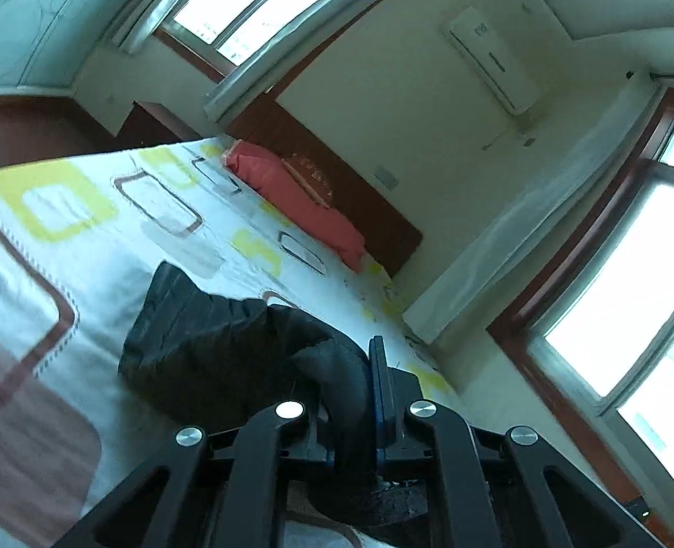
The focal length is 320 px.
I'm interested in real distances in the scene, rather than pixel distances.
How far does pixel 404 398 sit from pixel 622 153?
180.2cm

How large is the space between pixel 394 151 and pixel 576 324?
1.54m

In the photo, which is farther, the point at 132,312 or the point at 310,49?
the point at 310,49

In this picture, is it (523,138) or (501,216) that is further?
(523,138)

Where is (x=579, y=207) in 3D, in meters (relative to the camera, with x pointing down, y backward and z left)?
(-0.318, -1.206, -1.156)

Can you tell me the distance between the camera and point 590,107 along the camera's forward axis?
1407 mm

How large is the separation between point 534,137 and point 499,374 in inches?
65.72

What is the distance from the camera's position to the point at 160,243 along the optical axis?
582mm

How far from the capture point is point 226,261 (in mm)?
747

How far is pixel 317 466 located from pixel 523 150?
2.33 metres

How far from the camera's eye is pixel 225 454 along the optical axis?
0.07m

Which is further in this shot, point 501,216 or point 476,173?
point 476,173

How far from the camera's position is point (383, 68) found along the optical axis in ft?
5.85

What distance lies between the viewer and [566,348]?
109.2 centimetres

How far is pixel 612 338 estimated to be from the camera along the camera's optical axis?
3.056 feet

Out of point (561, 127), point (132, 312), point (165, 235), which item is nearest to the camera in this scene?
point (132, 312)

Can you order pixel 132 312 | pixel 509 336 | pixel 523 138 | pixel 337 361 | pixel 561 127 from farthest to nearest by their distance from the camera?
1. pixel 523 138
2. pixel 561 127
3. pixel 509 336
4. pixel 132 312
5. pixel 337 361

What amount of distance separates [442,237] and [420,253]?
7.29 inches

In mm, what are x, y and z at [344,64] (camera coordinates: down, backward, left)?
(-1335, -1753, -29)

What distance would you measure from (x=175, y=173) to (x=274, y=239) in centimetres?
42.4

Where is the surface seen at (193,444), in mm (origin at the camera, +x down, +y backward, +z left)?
(41, -65, 35)

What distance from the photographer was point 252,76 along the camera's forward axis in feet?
5.28

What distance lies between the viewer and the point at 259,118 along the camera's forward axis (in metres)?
1.78
